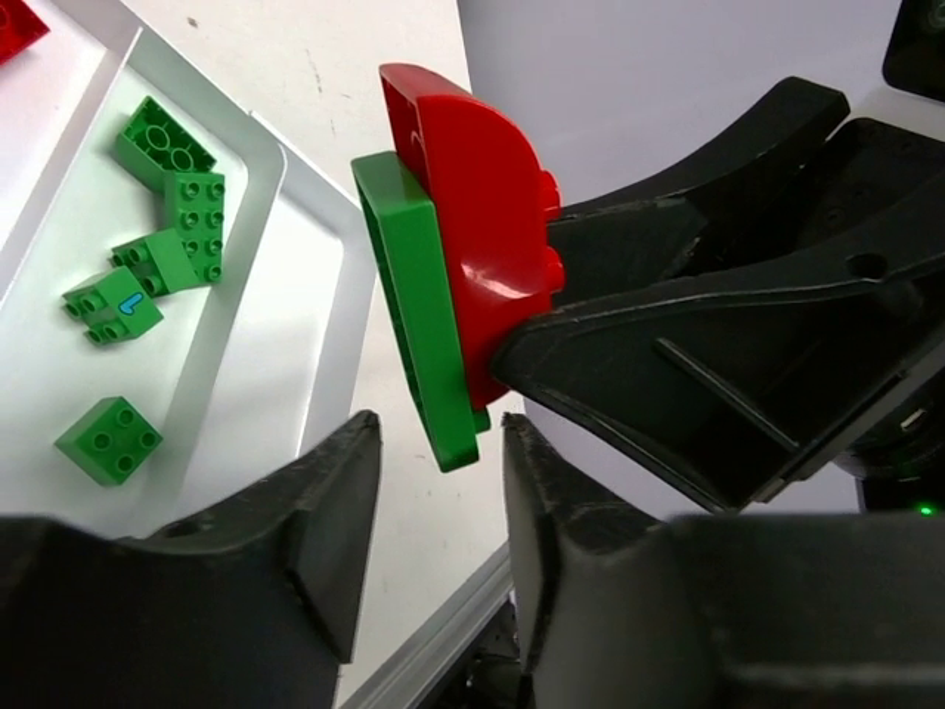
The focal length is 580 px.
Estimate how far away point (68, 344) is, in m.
0.284
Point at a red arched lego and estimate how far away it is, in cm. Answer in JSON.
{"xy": [467, 154], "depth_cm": 9.1}
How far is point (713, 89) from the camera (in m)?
0.624
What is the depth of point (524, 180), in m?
0.097
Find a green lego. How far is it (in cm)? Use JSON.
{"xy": [110, 442], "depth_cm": 27.6}
